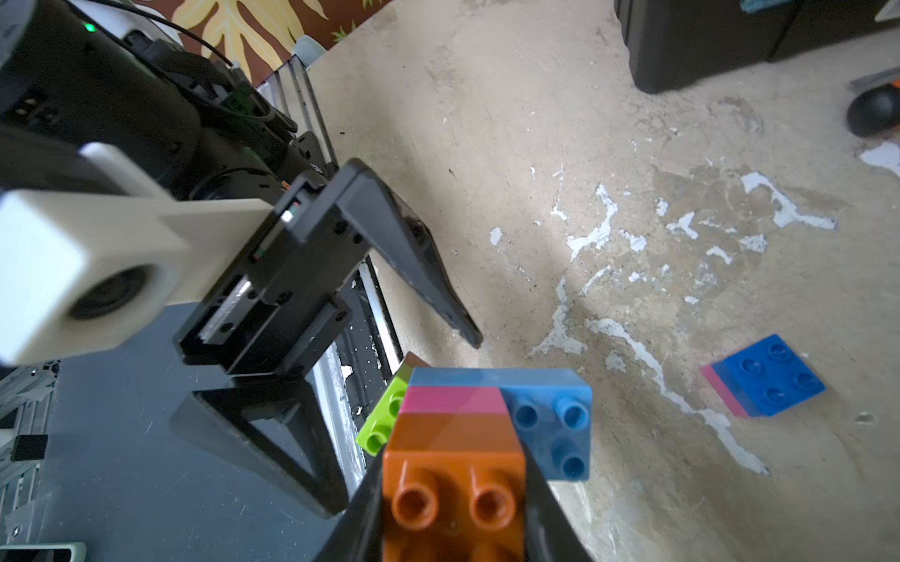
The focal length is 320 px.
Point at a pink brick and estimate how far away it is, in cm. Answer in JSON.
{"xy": [426, 399], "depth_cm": 9.7}
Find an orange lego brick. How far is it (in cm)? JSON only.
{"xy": [454, 457], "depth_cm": 6.9}
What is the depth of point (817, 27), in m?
0.24
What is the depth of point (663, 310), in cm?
23.4
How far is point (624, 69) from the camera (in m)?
0.32
